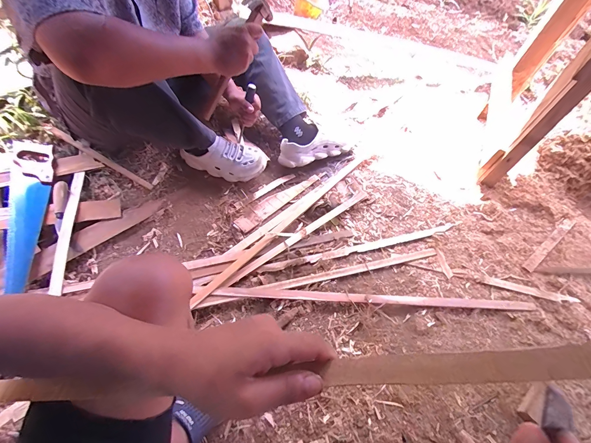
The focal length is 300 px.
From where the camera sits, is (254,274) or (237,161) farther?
(237,161)

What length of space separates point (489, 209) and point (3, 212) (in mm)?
1388

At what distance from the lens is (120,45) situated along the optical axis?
482 millimetres

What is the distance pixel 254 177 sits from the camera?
960 mm

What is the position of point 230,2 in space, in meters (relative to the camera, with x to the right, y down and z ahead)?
(-0.324, -1.087, 1.471)

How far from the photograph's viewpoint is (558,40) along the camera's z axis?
3.467 feet

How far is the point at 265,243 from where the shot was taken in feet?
2.687

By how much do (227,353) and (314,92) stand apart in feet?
4.521

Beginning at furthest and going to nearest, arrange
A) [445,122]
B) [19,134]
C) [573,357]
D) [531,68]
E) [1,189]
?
[445,122] > [531,68] > [19,134] > [1,189] > [573,357]

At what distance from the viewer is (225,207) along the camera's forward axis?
899 mm

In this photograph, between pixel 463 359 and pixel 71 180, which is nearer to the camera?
pixel 463 359

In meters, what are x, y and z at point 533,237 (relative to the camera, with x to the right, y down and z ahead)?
(0.732, 0.050, 0.913)

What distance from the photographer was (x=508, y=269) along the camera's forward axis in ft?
2.815

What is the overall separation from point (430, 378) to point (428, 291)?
2.119 ft

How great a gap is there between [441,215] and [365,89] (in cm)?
116.3

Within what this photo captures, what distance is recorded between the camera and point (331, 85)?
1.630 metres

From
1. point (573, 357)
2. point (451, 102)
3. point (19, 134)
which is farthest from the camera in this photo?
point (451, 102)

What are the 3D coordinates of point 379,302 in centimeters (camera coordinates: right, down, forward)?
(21.8, 21.0, 76.7)

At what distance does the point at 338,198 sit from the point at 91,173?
0.734 m

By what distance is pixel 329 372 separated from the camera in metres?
0.239

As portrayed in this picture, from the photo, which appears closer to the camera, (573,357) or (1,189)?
(573,357)

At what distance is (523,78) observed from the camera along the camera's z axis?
3.822ft

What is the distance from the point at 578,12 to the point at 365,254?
1.093m
